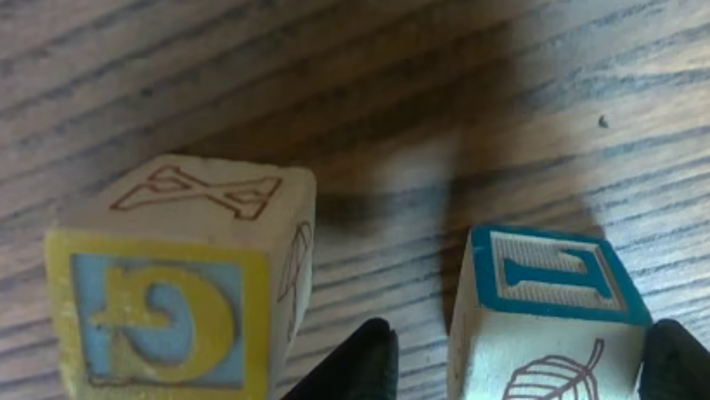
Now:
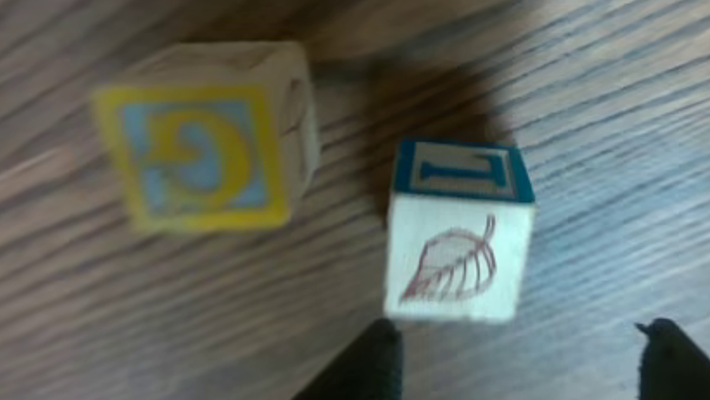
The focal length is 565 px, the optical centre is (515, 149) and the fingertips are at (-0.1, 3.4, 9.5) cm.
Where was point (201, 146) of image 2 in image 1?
[172, 309]
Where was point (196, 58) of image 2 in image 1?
[185, 188]
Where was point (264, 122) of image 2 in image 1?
[259, 291]
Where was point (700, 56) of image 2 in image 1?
out of view
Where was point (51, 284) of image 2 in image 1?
out of view
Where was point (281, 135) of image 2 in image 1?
[277, 301]
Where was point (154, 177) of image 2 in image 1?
[103, 338]
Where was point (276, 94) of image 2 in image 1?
[279, 255]
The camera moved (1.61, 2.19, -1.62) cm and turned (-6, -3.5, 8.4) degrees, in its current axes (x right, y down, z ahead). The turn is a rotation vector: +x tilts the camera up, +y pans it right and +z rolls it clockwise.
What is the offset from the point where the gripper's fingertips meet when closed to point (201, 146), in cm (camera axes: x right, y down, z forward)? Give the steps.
In image 1: (172, 309)
Lens distortion: small
Corrected for the turn = (172, 309) rotated by (6, 3.5, -8.4) degrees = (247, 285)
Parallax in y = 285 - 146 = 139 px
Pixels from centre = 285 - 149 = 136 px
Depth = (focal length * move down - pixels from centre * move ahead) / parallax = (565 * 2.19 - 136 * (-1.62)) / 139 = (1237.35 - (-220.32)) / 139 = 1457.67 / 139 = 10.5 cm
Right of the camera = (x - centre x) * depth / focal length = (201 - 515) * 10.5 / 565 = -5.8 cm
Down from the camera = (y - centre y) * depth / focal length = (146 - 149) * 10.5 / 565 = -0.1 cm
Offset = (right, down, depth) - fingertips = (-5.8, -0.1, 10.5) - (-0.1, 3.4, 9.5) = (-5.7, -3.5, 1.0) cm
Between the fingers? no
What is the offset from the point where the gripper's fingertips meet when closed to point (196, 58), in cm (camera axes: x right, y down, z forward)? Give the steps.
In image 1: (185, 188)
Lens distortion: small
Corrected for the turn = (185, 188) rotated by (6, 3.5, -8.4) degrees = (236, 172)
Parallax in y = 172 - 58 = 114 px
Pixels from centre = 172 - 149 = 23 px
Depth = (focal length * move down - pixels from centre * move ahead) / parallax = (565 * 2.19 - 23 * (-1.62)) / 114 = (1237.35 - (-37.26)) / 114 = 1274.61 / 114 = 11.2 cm
Right of the camera = (x - centre x) * depth / focal length = (196 - 515) * 11.2 / 565 = -6.3 cm
Down from the camera = (y - centre y) * depth / focal length = (58 - 149) * 11.2 / 565 = -1.8 cm
Offset = (right, down, depth) - fingertips = (-6.3, -1.8, 11.2) - (-0.1, 3.4, 9.5) = (-6.2, -5.2, 1.7) cm
Between the fingers? no
